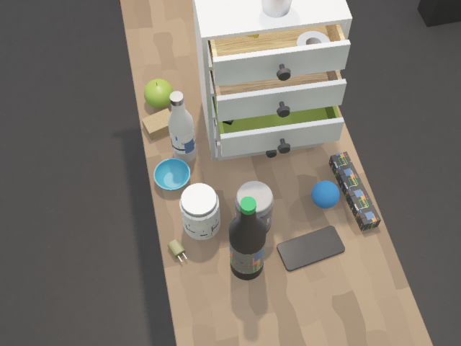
[INFO] the phone len (cm): 15
[INFO] the plug distance to camera (cm): 129
[INFO] depth of the jar at <200, 211> (cm): 121
[INFO] width across the jar at <200, 211> (cm): 8
[INFO] true width of the phone (cm): 7
